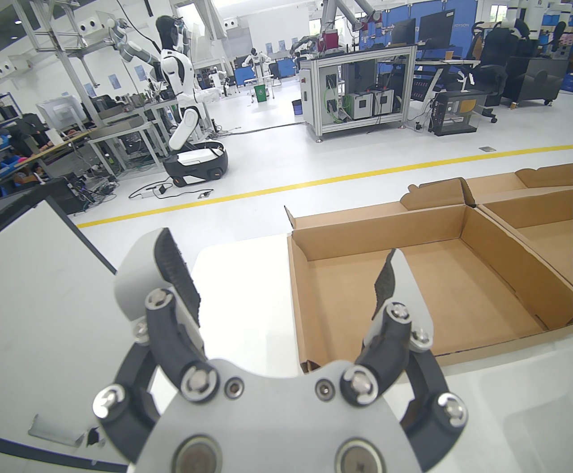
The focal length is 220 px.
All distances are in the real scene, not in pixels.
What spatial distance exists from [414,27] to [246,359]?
3.84m

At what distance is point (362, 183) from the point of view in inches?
74.93

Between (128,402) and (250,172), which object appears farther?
(250,172)

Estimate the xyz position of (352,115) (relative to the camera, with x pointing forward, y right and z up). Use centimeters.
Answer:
(271.4, 93.9, 159.2)

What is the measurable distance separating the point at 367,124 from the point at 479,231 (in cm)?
296.1

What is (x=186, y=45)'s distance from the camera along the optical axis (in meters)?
2.02

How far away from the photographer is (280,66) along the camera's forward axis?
5457 mm

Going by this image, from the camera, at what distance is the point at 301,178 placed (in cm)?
216.6

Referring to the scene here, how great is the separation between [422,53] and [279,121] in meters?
2.30

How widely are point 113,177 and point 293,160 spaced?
289.2 centimetres

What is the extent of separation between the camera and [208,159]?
233.1 cm

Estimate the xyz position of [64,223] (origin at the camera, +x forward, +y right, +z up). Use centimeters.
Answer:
(41.6, -44.3, 3.2)

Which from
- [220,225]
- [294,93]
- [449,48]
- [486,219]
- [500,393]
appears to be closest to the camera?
[500,393]

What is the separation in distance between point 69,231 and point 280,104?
5.26 m

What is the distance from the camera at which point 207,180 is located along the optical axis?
251.5cm

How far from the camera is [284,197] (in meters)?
1.95

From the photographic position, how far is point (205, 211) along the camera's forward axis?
199.9 cm

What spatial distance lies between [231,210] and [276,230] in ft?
1.81

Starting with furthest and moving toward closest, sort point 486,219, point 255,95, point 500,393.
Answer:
point 255,95 → point 486,219 → point 500,393

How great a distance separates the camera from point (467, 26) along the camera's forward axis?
107.50 inches

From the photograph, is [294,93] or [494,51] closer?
[494,51]

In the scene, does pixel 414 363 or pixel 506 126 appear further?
pixel 506 126

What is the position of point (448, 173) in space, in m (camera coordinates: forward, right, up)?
(1.786, 1.464, 0.567)
